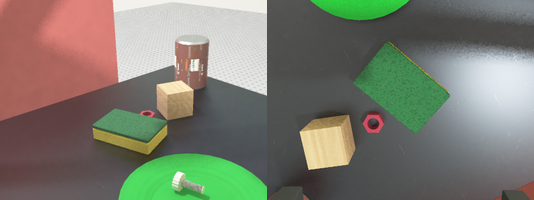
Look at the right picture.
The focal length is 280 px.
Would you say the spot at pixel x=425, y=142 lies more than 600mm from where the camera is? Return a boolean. false
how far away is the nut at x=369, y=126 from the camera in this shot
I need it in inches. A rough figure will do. I'd estimate 16in.
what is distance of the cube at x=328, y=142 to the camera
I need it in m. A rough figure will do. That's 0.36m.
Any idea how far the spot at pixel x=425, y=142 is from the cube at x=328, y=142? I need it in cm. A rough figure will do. Roughly 14cm.
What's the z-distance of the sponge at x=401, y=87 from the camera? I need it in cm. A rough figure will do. Close to 37cm.
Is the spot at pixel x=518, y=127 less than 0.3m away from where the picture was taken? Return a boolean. false
